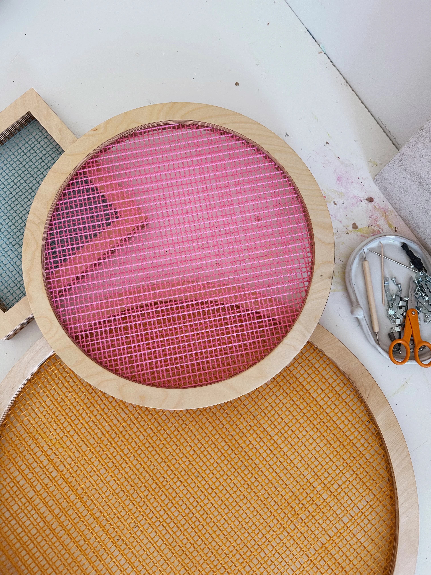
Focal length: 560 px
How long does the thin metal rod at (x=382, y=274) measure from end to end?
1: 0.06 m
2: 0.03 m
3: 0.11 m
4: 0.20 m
3
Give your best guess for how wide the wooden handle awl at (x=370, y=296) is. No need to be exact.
0.01 m
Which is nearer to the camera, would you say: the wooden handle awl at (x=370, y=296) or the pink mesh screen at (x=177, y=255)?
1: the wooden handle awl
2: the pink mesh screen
2
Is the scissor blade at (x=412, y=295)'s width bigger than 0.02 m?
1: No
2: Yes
1
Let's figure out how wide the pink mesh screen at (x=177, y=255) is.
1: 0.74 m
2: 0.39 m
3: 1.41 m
2
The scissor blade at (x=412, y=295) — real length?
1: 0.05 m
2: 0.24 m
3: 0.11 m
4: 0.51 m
1
